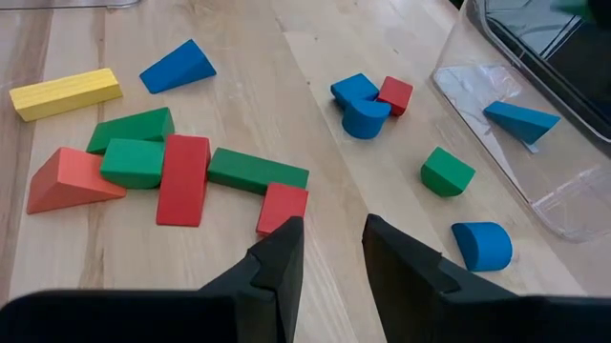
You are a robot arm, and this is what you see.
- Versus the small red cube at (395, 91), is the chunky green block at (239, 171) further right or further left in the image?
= left
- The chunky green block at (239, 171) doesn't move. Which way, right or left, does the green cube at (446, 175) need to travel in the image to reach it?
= left
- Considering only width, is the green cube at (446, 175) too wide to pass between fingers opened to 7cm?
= No.
